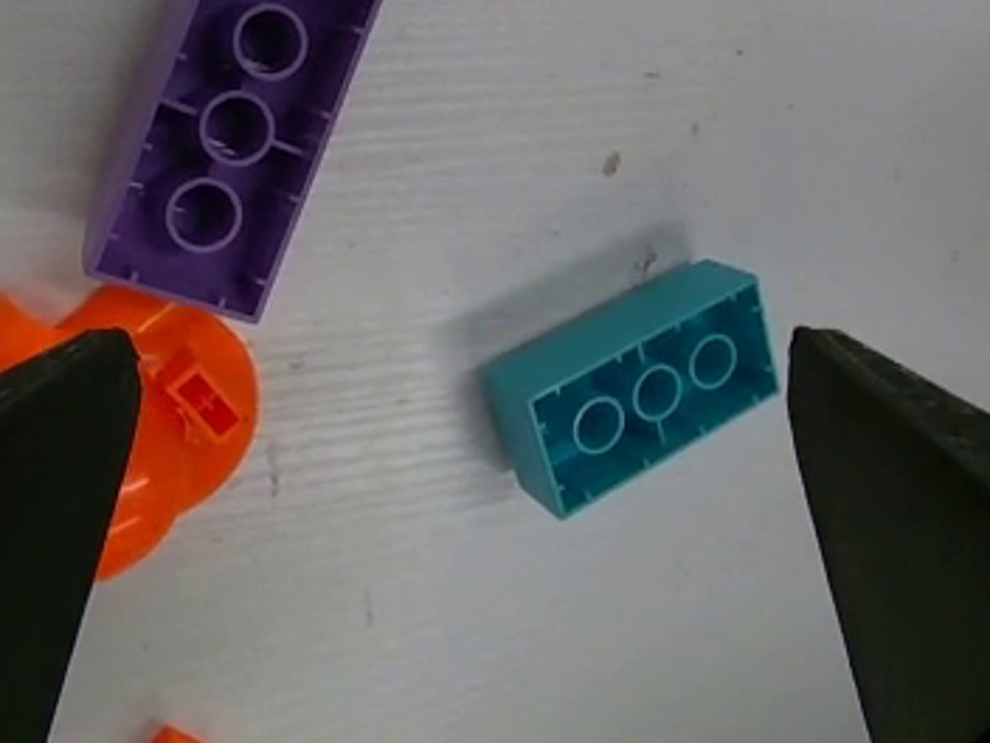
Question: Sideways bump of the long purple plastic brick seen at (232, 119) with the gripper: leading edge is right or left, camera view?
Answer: left

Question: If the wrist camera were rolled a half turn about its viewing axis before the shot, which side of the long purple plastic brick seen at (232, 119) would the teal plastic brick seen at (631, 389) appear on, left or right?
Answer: left

